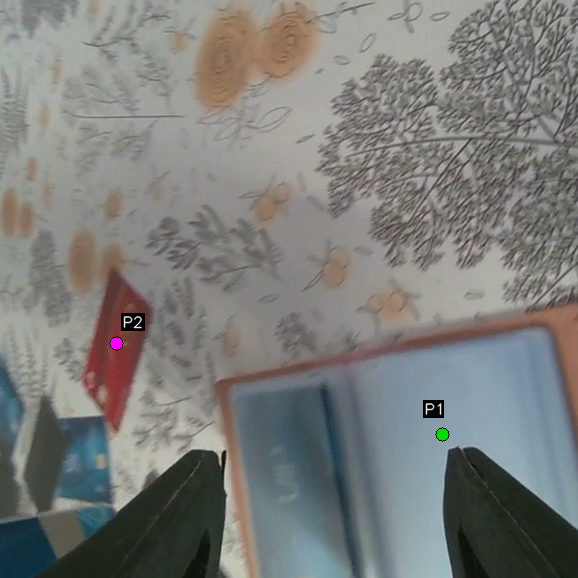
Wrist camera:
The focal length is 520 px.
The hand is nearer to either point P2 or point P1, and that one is point P1.
